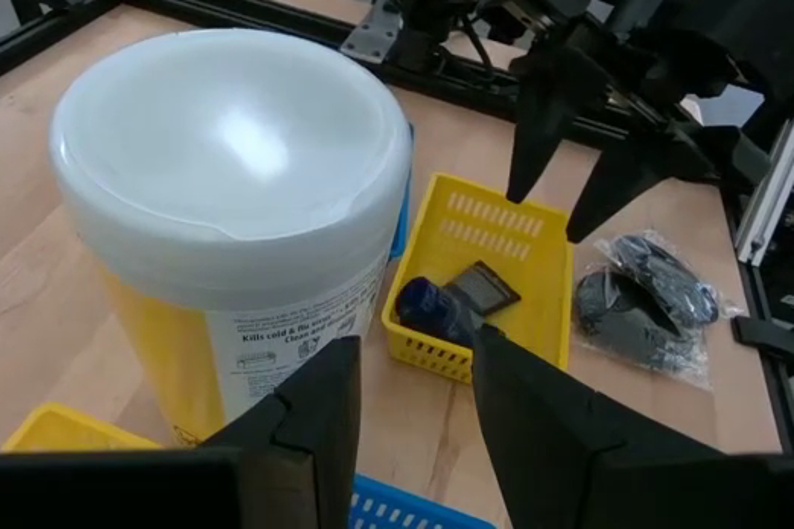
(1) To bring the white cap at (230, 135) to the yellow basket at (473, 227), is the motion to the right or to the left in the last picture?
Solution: Right.
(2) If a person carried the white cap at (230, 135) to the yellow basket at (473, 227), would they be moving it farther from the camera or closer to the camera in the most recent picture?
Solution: Farther.
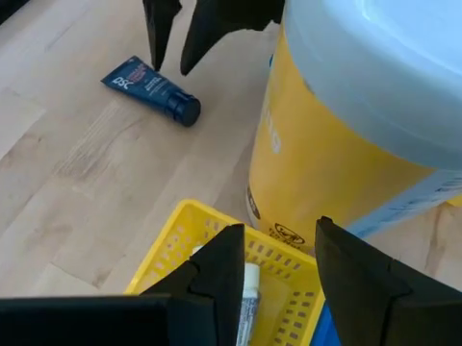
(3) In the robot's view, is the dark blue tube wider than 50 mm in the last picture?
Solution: No.
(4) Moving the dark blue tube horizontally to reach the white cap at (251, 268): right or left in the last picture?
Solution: Right.
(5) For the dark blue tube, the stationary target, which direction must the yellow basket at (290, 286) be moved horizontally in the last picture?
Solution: Left.
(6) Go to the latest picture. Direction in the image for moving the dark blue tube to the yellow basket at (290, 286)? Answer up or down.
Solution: Down.
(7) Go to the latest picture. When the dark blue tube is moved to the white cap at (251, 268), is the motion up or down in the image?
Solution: Down.
